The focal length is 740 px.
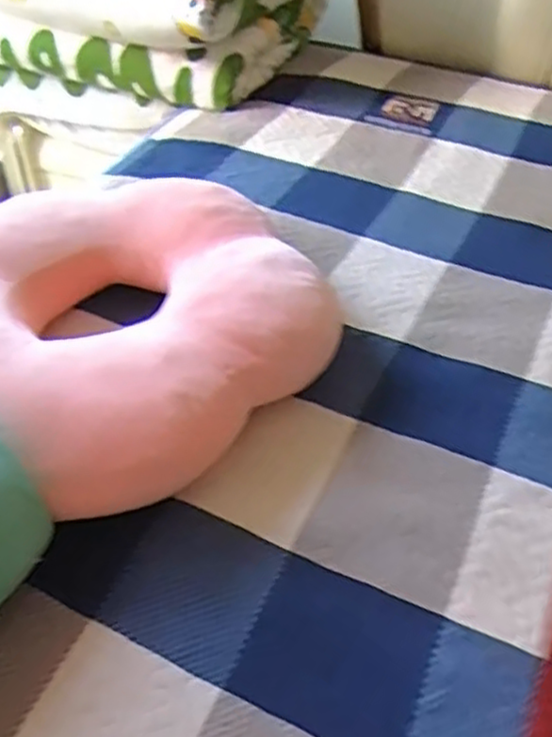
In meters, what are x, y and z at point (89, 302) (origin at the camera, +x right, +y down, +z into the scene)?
(-0.241, -0.084, 0.959)

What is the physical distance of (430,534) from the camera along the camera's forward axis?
718mm

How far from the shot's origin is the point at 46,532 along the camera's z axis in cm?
67.3

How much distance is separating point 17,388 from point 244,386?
22.5cm

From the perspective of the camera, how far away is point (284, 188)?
3.886 feet

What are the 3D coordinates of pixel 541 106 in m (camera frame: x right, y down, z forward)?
(0.506, -0.500, 1.419)

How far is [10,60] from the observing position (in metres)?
1.528

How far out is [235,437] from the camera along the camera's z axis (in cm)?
77.8

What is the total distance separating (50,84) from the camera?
1.589 m

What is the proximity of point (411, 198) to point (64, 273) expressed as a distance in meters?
0.565

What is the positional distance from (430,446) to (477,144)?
2.391 ft

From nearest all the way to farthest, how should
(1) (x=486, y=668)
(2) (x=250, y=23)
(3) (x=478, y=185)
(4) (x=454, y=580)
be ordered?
(1) (x=486, y=668), (4) (x=454, y=580), (3) (x=478, y=185), (2) (x=250, y=23)

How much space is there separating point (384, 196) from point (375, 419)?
0.475 meters

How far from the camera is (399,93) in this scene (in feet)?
4.761

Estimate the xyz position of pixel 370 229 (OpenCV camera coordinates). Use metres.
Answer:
(0.143, -0.209, 1.119)

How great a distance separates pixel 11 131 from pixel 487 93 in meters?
1.062

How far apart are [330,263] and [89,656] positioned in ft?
2.009

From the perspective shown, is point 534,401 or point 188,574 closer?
point 188,574

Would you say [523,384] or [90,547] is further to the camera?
[523,384]

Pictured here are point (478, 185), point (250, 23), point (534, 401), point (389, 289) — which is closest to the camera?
point (534, 401)

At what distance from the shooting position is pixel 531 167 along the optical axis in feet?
3.947

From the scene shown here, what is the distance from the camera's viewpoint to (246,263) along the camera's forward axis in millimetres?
862

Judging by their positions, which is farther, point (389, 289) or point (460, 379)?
point (389, 289)
